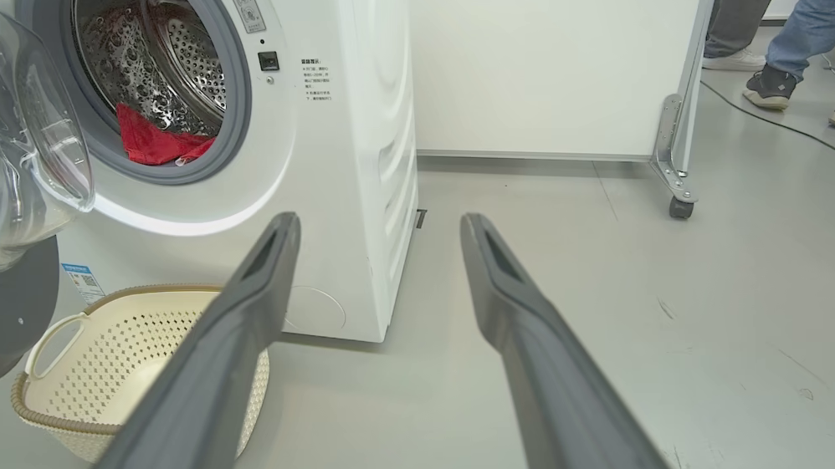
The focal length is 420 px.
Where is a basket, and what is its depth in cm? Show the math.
Location: (75, 400)
Edges: (46, 430), (149, 287)
Apparent span = √((149 - 46)² + (430 - 287)²) = 176 px
Actual span ≈ 23.2 cm
Depth = focal length · actual span / apparent span = 420 · 23.2 / 176 = 55.4 cm
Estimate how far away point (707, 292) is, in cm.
71.3
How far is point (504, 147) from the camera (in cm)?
104.9
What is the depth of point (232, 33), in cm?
45.5
